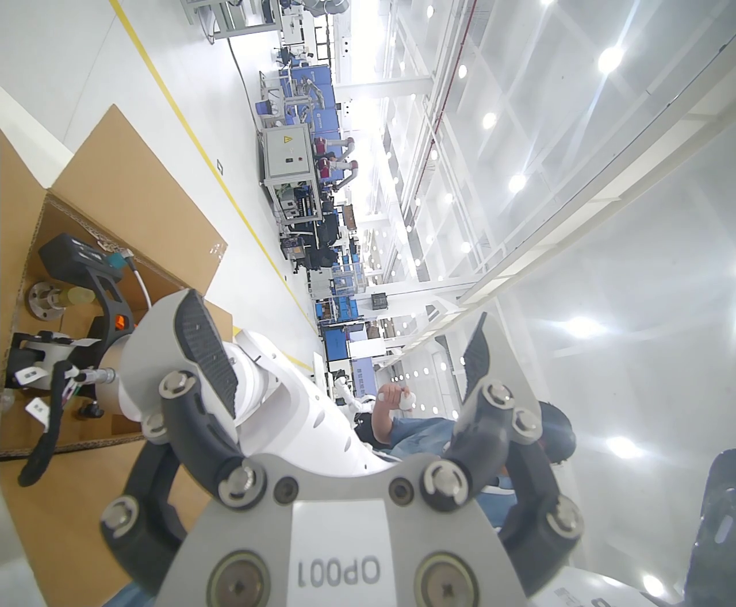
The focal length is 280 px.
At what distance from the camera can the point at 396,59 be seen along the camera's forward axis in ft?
18.898

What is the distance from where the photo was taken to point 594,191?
6.985 ft

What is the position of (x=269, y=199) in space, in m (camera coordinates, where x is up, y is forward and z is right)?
(1.575, 4.284, -1.265)

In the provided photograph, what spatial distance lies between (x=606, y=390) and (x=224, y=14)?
5.233m

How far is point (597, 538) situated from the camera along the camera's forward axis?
2.794 metres

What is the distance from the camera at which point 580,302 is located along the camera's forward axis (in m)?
2.881

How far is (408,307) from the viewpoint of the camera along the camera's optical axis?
236.05 inches

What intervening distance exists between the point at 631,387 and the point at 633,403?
0.146 metres

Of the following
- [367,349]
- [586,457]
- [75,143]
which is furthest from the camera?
[367,349]

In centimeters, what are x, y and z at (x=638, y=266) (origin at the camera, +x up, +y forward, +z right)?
(28.6, 222.2, 250.0)

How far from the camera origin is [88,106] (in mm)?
1146

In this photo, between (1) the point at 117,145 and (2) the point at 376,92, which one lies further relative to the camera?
(2) the point at 376,92

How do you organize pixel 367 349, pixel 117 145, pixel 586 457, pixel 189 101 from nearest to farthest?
pixel 117 145 → pixel 189 101 → pixel 586 457 → pixel 367 349

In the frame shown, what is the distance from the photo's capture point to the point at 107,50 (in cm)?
126.5

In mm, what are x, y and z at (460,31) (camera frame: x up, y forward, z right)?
(3879, 3711, 1599)

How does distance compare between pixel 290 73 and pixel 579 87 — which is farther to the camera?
pixel 290 73

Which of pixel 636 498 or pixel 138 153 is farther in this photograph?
pixel 636 498

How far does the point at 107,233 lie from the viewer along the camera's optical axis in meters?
0.303

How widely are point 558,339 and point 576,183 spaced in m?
1.776

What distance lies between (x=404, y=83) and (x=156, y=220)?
628.9 centimetres

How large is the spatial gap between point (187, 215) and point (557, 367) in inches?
162.36

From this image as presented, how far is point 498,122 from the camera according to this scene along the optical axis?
142.95 inches

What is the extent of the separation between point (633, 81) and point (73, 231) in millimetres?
3362
